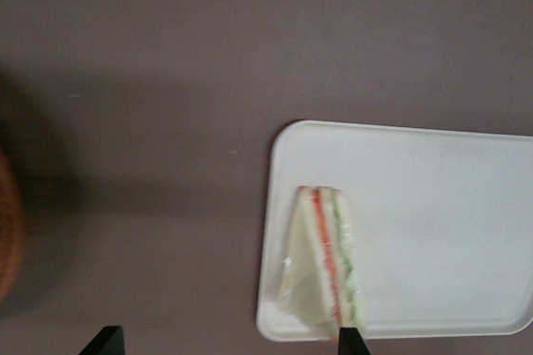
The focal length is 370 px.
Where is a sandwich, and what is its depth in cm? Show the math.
Pixel: (318, 285)
Edge pixels: (320, 187), (320, 334)
Apparent size = 334 − 187 = 147 px
Real size ≈ 14.6 cm
Depth = focal length × real size ÷ apparent size = 370 × 14.6 ÷ 147 = 36.7 cm
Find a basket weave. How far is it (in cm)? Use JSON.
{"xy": [0, 231], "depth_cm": 30.9}
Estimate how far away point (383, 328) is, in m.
0.47
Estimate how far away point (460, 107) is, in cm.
37.2
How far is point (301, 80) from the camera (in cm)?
34.3
